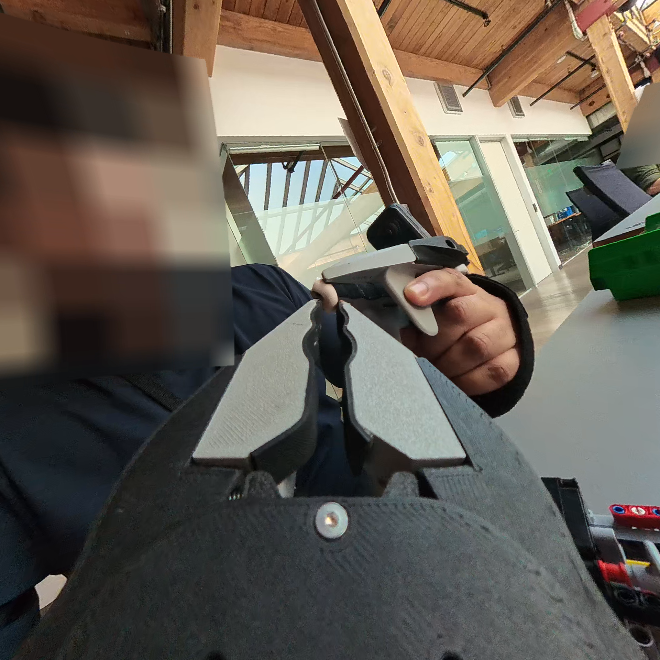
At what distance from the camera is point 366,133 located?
1022 mm

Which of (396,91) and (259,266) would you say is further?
(396,91)

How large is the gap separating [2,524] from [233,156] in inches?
107.85

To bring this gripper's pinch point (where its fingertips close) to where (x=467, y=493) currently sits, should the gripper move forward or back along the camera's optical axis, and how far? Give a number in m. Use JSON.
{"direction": "back", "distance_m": 0.095}

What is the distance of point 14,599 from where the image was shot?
211 millimetres

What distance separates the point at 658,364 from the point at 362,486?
0.34m

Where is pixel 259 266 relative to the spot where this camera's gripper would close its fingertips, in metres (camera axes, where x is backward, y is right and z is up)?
(-0.295, -0.114, 0.089)

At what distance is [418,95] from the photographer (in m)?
3.49

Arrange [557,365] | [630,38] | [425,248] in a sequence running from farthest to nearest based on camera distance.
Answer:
[630,38] > [557,365] > [425,248]

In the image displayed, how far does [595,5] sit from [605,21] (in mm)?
223

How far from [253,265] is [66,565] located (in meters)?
0.38

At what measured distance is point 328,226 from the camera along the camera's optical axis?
3.04m

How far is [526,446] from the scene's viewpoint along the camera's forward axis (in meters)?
0.26

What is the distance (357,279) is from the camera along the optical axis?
15.9 cm

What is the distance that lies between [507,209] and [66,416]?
5219 mm

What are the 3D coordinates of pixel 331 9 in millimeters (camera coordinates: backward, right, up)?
(-974, 7, 1129)

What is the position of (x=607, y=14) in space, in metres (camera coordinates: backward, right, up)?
(-3.327, 3.339, 3.790)

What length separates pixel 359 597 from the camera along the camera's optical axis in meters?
0.04

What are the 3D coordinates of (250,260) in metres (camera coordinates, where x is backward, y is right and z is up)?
(-2.632, -0.756, 0.662)

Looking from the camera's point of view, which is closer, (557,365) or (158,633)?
(158,633)

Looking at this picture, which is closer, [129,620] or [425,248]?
[129,620]

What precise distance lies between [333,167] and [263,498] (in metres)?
3.75

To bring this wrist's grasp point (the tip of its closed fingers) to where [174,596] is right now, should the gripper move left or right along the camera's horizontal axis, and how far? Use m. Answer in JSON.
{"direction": "left", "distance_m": 0.023}

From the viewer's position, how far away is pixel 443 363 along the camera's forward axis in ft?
0.66

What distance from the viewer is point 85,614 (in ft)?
0.13

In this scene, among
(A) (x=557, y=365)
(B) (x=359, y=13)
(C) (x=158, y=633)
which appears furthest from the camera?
(B) (x=359, y=13)

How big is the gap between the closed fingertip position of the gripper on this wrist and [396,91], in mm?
1208
